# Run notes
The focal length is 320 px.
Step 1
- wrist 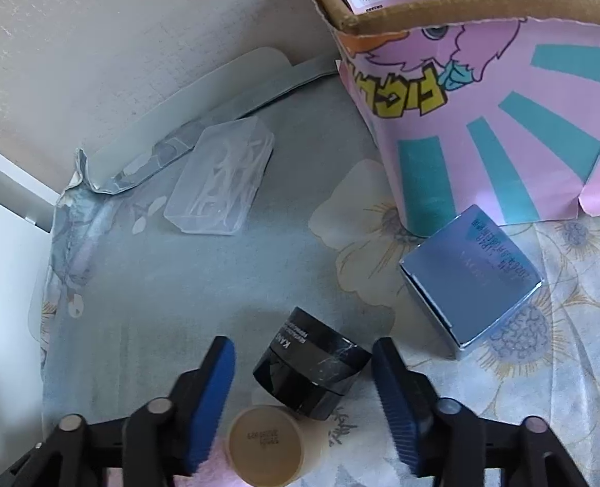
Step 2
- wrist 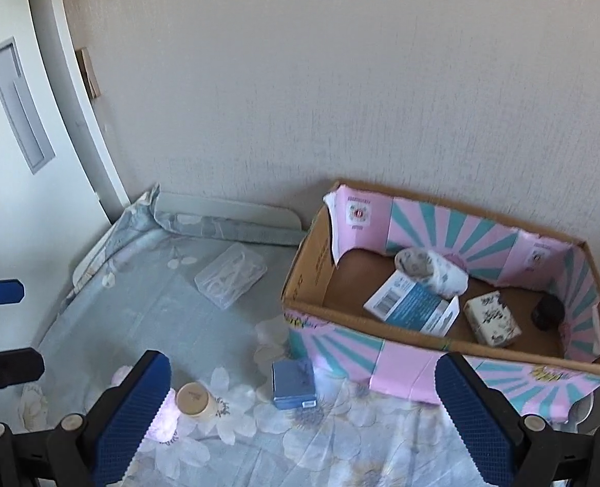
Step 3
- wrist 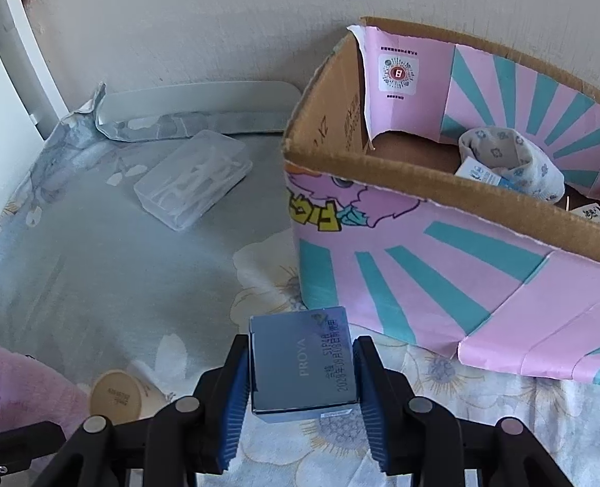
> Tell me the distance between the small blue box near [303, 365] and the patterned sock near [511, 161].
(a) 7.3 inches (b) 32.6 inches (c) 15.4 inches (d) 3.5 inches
(a) 7.3 inches
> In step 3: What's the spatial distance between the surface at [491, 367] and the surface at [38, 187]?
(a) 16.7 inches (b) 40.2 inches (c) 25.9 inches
(a) 16.7 inches
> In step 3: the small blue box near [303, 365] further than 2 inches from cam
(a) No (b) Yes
(b) Yes
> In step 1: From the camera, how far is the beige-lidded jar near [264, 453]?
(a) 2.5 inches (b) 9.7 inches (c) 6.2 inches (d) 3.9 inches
(d) 3.9 inches
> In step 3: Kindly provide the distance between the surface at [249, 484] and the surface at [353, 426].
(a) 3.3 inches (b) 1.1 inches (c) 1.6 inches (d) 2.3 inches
(d) 2.3 inches
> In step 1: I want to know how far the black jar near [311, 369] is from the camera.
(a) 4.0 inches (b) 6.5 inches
(a) 4.0 inches
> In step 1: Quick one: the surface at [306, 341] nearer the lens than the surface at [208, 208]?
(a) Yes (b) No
(a) Yes
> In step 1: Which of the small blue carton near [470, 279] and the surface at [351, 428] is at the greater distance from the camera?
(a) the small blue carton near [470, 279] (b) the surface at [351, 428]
(b) the surface at [351, 428]
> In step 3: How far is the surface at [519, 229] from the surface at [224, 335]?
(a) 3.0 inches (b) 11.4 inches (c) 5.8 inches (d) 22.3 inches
(c) 5.8 inches
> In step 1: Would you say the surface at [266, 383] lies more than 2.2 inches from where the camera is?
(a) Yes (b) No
(a) Yes
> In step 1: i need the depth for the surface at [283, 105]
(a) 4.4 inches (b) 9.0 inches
(b) 9.0 inches
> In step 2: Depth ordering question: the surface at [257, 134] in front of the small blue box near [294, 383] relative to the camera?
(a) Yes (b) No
(b) No
